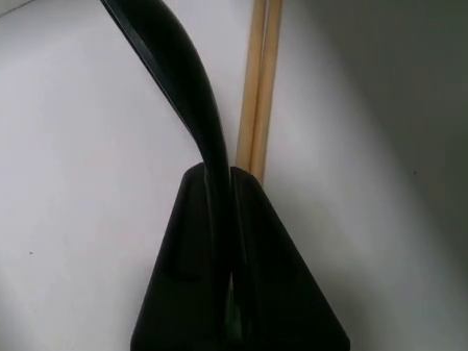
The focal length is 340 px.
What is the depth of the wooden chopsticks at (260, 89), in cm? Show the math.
Actual span ~ 1.5 cm
Opposite edges: (244, 88), (272, 91)
Span in pixels = sqrt((272 - 244)**2 + (91 - 88)**2) = 28 px
Distance from the camera = focal length * actual span / span in pixels = 340 * 1.5 / 28 = 18.2 cm
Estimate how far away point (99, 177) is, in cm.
16.8
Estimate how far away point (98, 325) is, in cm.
16.4
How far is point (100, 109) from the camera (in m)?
0.170
